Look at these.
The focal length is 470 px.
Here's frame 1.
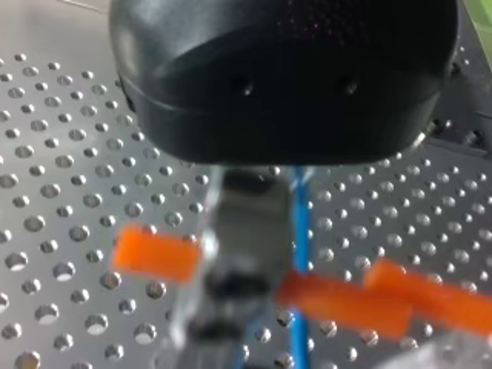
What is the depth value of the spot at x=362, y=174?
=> 28.5 cm
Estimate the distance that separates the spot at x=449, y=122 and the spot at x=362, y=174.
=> 9.5 cm
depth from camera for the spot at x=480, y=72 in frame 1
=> 40.3 cm
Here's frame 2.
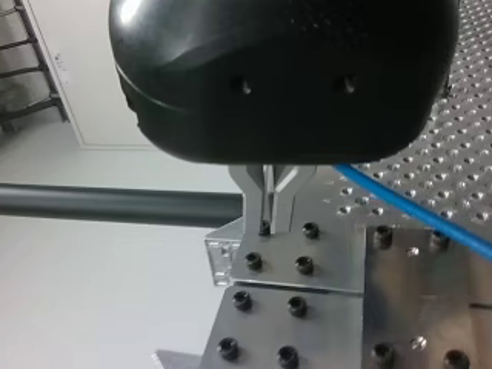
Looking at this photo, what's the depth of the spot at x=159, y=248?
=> 132.0 cm
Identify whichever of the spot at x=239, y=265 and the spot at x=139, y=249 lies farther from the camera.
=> the spot at x=139, y=249
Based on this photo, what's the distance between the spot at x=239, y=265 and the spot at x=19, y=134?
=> 199.7 cm
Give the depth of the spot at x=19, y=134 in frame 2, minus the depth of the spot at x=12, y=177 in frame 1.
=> 177.6 cm
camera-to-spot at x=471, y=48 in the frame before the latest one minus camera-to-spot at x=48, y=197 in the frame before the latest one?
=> 20.5 cm
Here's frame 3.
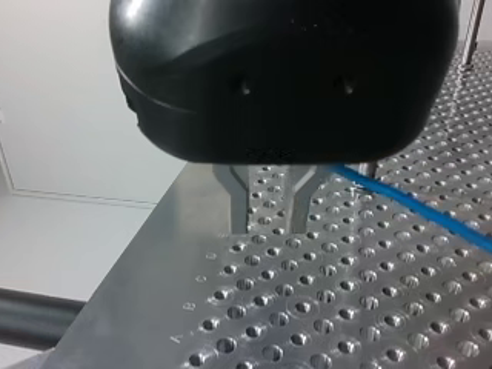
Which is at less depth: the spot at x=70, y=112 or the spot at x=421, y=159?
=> the spot at x=421, y=159
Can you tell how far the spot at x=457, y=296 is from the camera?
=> 22.8 cm
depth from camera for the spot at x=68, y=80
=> 139.5 cm
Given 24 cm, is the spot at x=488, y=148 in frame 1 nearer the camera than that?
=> no
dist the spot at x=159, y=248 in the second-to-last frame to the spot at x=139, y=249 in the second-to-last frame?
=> 5.8 cm
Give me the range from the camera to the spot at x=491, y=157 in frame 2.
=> 33.3 cm
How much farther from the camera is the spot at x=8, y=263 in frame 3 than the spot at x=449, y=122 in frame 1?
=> 97.4 cm
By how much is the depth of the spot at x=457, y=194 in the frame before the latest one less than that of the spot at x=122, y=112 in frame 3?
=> 110.7 cm
